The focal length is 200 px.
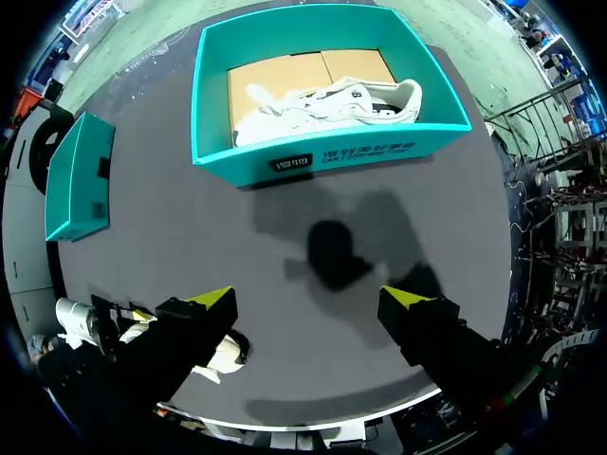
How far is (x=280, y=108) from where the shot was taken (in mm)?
245

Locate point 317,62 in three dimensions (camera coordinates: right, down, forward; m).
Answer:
(0.020, -0.333, 0.333)

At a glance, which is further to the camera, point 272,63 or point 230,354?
point 272,63

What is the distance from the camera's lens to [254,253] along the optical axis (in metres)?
0.325

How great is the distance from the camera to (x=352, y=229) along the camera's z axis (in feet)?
1.068

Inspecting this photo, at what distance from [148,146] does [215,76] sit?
23.7 cm

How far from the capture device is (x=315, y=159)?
26.4 cm

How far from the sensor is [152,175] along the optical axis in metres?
0.333

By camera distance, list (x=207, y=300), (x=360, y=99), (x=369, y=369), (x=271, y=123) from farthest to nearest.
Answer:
(x=369, y=369), (x=271, y=123), (x=360, y=99), (x=207, y=300)

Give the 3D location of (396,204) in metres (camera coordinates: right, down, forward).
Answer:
(0.155, -0.025, 0.327)

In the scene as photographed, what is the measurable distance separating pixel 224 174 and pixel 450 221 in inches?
15.97

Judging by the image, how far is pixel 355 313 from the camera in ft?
1.050

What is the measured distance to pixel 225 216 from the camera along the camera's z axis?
0.328 metres

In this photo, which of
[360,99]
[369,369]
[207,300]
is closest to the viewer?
[207,300]

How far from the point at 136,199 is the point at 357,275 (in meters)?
0.493

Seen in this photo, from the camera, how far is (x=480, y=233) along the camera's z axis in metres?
0.324

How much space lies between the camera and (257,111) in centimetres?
26.7

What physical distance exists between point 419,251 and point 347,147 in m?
0.232

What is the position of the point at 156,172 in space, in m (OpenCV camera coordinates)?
(-0.325, -0.098, 0.333)

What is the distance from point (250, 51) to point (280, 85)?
0.365ft

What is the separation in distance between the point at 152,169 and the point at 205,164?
10.67 inches
